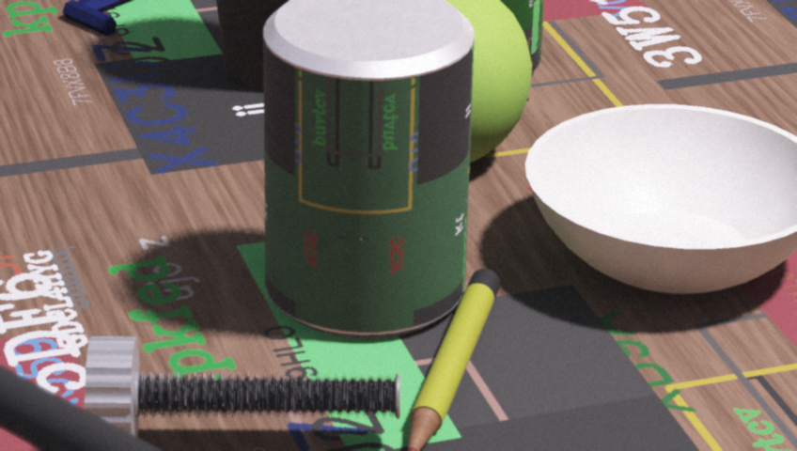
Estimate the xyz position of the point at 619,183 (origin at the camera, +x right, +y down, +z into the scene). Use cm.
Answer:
(8.7, -1.6, 96.4)

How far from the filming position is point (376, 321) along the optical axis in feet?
2.87

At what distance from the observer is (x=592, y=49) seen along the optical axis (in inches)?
43.42

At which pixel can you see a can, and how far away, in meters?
[367, 163], 0.844 meters

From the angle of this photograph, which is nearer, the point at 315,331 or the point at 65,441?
the point at 65,441

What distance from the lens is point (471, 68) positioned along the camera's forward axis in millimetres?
858

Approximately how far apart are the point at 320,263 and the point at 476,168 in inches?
5.90

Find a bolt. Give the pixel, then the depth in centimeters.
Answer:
(136, 395), 80.5 centimeters

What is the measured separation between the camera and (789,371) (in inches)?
34.22

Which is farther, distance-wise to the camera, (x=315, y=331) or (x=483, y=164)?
(x=483, y=164)

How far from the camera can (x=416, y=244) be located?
0.86m

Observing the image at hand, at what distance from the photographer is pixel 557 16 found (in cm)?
113.4

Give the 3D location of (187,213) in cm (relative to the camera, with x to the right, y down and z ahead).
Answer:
(-8.3, -0.5, 96.2)

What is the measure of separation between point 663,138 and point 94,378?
28.0cm

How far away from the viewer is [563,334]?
2.913 feet

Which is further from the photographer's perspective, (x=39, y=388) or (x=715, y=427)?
(x=715, y=427)

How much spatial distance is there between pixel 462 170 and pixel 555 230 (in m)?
0.05

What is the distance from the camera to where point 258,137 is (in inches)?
40.17

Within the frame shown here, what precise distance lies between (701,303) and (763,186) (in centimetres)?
6.8
